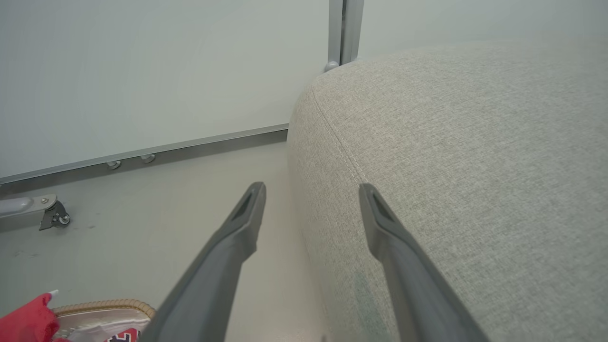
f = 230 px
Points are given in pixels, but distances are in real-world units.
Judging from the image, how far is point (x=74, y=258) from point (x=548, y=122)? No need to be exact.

0.83 m

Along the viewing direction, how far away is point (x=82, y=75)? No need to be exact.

0.48 m

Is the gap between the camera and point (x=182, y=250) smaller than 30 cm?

nope

